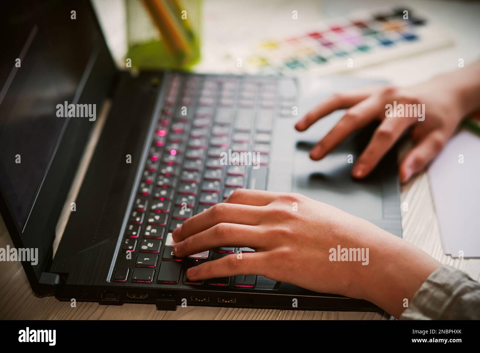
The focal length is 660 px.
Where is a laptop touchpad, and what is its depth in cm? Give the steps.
Location: (338, 177)
Endpoints: (294, 151), (381, 205)
Size in pixels = √((381 − 294)² + (205 − 151)²) = 102 px
True size ≈ 8.7 cm
Depth = focal length × true size ÷ size in pixels = 660 × 8.7 ÷ 102 = 56.3 cm
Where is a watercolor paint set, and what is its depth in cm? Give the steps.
Location: (344, 44)
Endpoints: (229, 55), (438, 28)
Size in pixels = √((438 − 229)² + (55 − 28)²) = 211 px
True size ≈ 23.1 cm
Depth = focal length × true size ÷ size in pixels = 660 × 23.1 ÷ 211 = 72.3 cm
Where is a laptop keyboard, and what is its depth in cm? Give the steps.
Location: (197, 170)
Endpoints: (142, 281), (243, 76)
Size in pixels = √((243 − 142)² + (281 − 76)²) = 229 px
True size ≈ 19.9 cm
Depth = focal length × true size ÷ size in pixels = 660 × 19.9 ÷ 229 = 57.4 cm
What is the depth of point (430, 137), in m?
0.590
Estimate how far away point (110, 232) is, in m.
0.521
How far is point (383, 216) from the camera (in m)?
0.537
